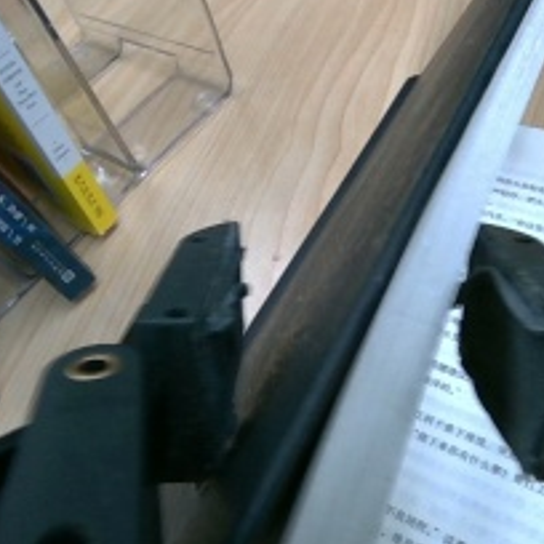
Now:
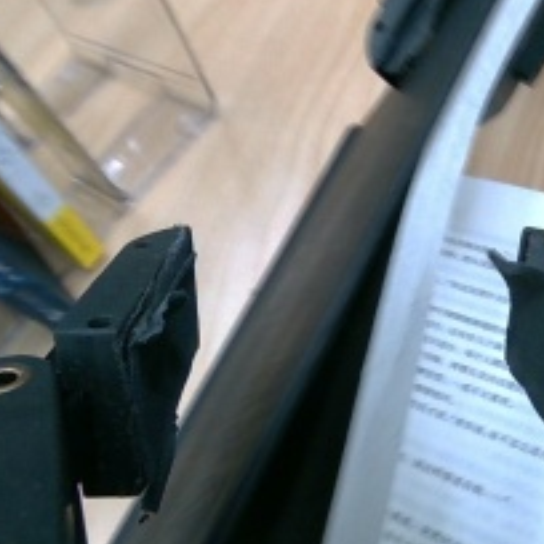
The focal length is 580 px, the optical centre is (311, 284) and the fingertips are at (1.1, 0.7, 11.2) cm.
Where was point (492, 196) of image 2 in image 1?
[542, 144]
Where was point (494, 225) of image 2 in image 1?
out of view
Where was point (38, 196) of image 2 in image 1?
[59, 148]
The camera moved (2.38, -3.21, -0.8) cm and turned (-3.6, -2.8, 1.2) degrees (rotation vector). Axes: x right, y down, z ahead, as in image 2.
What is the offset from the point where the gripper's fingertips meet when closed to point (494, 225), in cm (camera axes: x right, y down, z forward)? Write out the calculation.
Same point in image 1: out of view, so can't triangulate
Estimated depth ≈ 21.9 cm
Right of the camera = (x − centre x) × depth ÷ focal length = (494 − 311) × 21.9 ÷ 580 = 6.9 cm
Down from the camera = (y − centre y) × depth ÷ focal length = (225 − 284) × 21.9 ÷ 580 = -2.2 cm
Offset = (right, down, depth) − fingertips = (6.9, -2.2, 21.9) − (1.1, 0.7, 11.2) = (5.8, -2.9, 10.7) cm
Would the fingertips close on that exact spot? no
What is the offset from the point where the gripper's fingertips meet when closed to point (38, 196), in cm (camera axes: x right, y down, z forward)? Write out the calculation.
Same point in image 1: (59, 148)
Lens distortion: small
Without the rotation = (59, 148) rotated by (3.6, 2.8, -1.2) degrees = (85, 117)
Shift in y = 117 − 196 = -79 px
Pixels from centre = 117 − 284 = -167 px
Depth = (focal length × move down − pixels from centre × move ahead) ÷ shift = (580 × (-3.21) − (-167) × (-0.8)) ÷ (-79) = (-1861.8 − 133.6) ÷ (-79) = -1995.4 ÷ (-79) = 25.3 cm
Right of the camera ≈ -12.0 cm
Down from the camera ≈ -3.9 cm
Offset = (right, down, depth) − fingertips = (-12.0, -3.9, 25.3) − (1.1, 0.7, 11.2) = (-13.1, -4.6, 14.1) cm
Would the fingertips close on that exact spot? no
